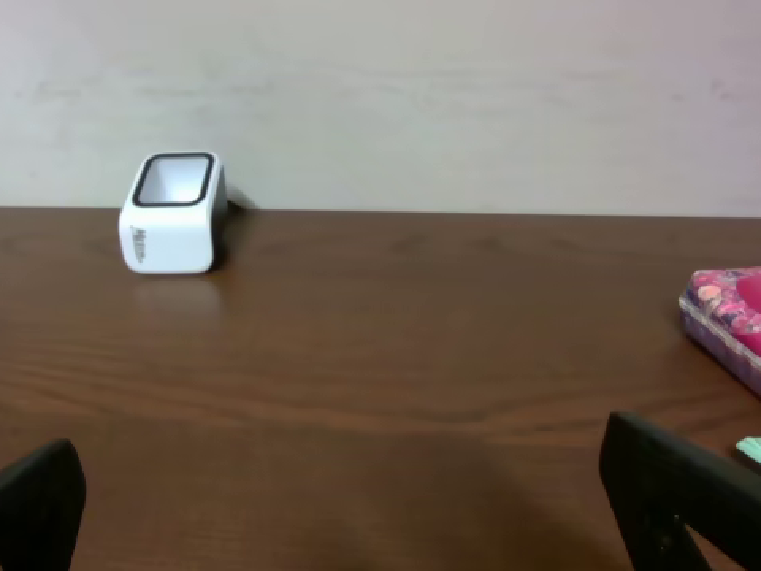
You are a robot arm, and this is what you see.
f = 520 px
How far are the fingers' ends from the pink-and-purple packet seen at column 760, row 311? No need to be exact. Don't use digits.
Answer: three hundred sixty-eight millimetres
